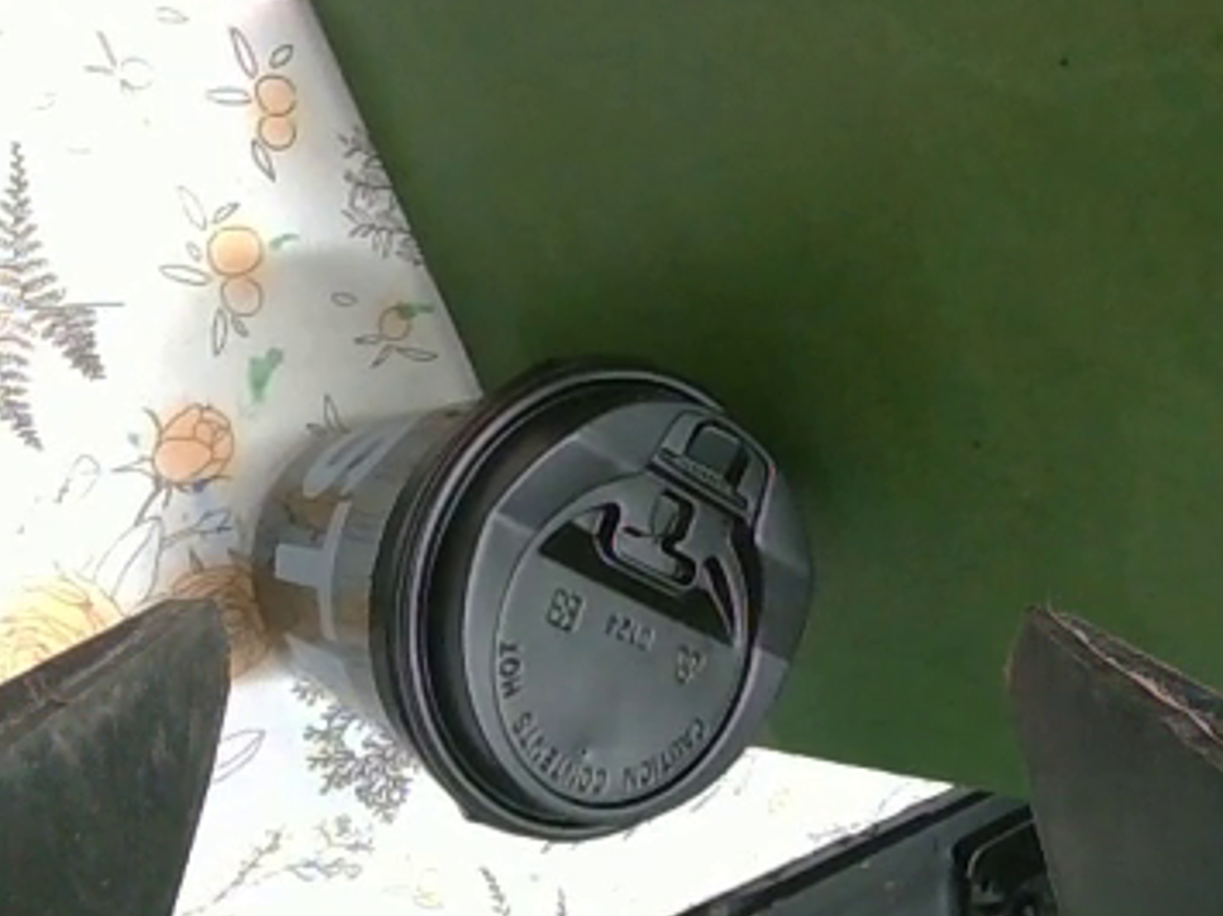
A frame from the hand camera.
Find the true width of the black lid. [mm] I'd put it at 82mm.
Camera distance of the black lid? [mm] The camera is 238mm from the black lid.
